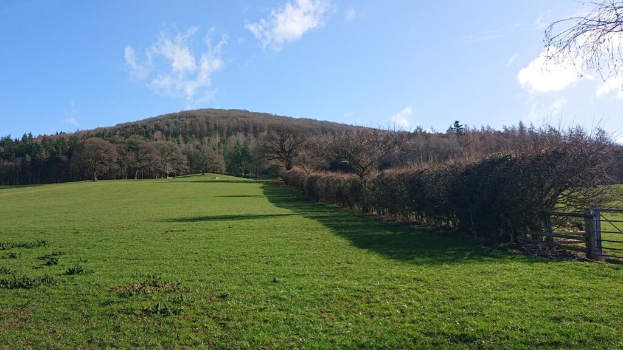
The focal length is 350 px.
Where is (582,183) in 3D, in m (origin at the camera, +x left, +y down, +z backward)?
(-8.53, 0.28, -11.09)

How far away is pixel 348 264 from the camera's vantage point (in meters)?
9.64

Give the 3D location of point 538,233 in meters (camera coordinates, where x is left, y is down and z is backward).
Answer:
(-6.94, 1.78, -10.78)

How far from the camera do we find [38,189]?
5334cm

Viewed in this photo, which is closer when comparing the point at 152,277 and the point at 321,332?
the point at 321,332

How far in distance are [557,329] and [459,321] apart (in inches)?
51.4

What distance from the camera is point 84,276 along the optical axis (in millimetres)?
8734

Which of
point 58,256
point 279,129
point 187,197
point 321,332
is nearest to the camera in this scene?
point 321,332

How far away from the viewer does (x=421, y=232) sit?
15.3m

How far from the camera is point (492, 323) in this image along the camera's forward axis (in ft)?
17.5

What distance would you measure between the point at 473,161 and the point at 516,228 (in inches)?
137

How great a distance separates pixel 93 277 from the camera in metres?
8.59

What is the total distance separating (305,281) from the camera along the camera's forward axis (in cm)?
802

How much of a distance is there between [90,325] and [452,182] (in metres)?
13.0

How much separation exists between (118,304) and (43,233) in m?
13.0

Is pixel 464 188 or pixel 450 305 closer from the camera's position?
pixel 450 305

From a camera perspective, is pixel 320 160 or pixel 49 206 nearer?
pixel 49 206

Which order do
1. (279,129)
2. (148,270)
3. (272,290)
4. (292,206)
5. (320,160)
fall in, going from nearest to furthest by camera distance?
(272,290), (148,270), (292,206), (320,160), (279,129)

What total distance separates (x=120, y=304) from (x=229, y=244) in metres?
6.41

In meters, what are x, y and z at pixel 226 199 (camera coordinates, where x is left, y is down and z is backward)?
(9.39, 2.66, -38.97)

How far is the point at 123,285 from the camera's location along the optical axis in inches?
310

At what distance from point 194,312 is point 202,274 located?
2629mm

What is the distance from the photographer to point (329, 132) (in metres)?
46.3
